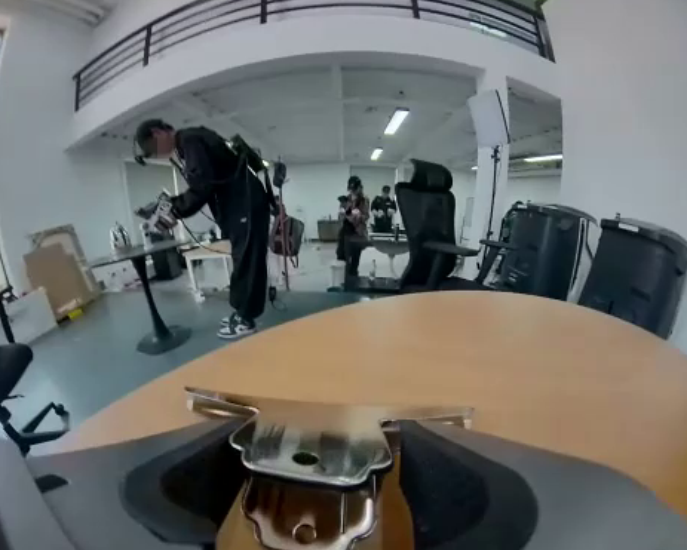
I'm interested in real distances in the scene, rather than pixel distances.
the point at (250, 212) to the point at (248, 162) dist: 1.1 ft
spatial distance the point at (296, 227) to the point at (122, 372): 7.2 ft
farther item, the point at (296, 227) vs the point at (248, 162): the point at (296, 227)
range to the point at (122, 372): 3.5 ft
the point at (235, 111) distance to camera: 9.9 ft
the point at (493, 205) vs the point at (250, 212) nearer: the point at (250, 212)
